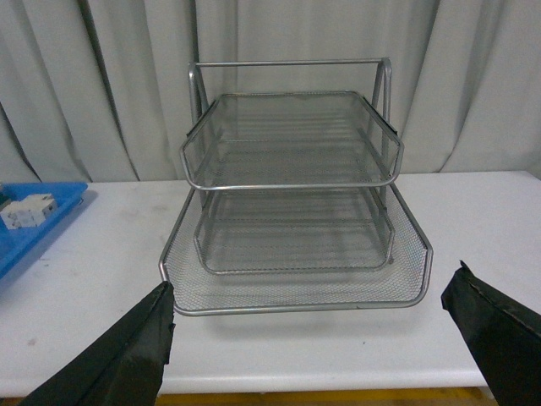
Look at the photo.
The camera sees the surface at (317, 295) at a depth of 32.0 cm.
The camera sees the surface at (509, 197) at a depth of 63.5 cm.
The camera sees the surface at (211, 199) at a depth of 52.5 cm.
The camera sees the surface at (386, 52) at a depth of 58.1 cm.
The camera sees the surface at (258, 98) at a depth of 62.2 cm.
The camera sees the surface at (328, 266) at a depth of 48.9 cm.
